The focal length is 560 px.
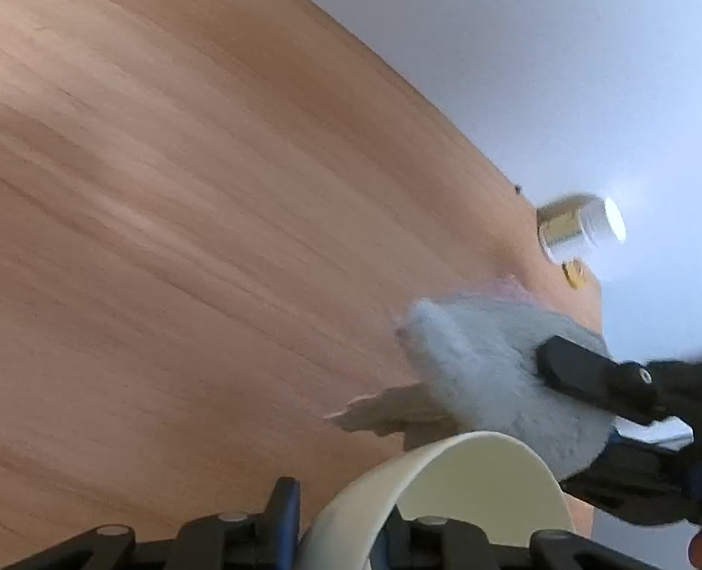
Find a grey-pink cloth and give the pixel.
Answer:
(484,370)

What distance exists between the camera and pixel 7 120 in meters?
0.20

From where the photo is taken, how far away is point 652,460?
0.701 feet

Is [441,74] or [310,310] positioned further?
[441,74]

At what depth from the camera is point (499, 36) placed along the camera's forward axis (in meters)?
0.35

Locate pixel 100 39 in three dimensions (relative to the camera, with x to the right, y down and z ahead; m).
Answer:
(-0.121, -0.124, 0.238)

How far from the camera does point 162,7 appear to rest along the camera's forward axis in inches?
10.62

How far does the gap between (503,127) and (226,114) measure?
0.773 ft

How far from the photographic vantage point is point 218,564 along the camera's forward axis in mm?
77

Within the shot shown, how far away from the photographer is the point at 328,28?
1.187 feet

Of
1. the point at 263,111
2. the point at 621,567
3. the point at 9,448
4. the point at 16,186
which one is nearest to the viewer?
the point at 621,567

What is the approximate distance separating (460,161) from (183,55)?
228 mm

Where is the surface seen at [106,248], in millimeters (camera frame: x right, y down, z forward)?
(-99, -17, 214)

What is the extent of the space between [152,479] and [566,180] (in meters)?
0.40

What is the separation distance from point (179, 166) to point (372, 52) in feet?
0.67

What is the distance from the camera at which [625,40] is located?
32.5 cm

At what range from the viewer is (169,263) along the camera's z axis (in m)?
0.23

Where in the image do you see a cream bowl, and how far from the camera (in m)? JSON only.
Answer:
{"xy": [484, 482], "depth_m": 0.171}

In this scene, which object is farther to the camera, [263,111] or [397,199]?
[397,199]
